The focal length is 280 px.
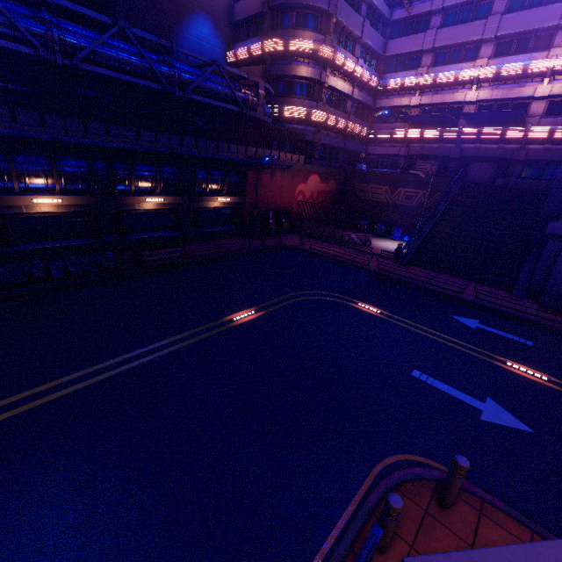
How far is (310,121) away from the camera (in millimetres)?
25375

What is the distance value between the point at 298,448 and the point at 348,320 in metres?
6.25

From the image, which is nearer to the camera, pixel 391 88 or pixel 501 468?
pixel 501 468

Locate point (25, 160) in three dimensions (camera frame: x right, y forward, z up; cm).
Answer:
(-1161, 1274, 548)

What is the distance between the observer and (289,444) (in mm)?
6004

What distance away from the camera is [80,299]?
11031mm

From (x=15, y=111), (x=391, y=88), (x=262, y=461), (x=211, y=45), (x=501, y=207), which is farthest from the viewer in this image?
(x=391, y=88)

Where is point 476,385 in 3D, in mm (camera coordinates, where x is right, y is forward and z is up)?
(5807, 8352, -3119)

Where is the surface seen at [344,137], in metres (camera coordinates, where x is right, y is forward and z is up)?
(6.73, 29.69, 15.17)

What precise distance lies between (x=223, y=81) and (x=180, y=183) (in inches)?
271

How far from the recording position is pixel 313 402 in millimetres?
7168

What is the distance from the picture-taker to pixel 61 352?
807 cm

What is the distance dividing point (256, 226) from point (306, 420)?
18050 millimetres

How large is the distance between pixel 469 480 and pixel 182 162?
19.2 meters

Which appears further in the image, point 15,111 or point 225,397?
point 15,111

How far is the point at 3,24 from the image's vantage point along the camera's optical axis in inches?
394

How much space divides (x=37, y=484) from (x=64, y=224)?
45.7 feet

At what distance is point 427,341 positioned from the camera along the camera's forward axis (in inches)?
413

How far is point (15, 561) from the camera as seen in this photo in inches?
155

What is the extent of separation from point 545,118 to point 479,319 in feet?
73.0

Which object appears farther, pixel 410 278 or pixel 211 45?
pixel 211 45

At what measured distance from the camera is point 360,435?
639 cm

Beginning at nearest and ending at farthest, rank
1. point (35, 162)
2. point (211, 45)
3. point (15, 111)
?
1. point (15, 111)
2. point (35, 162)
3. point (211, 45)
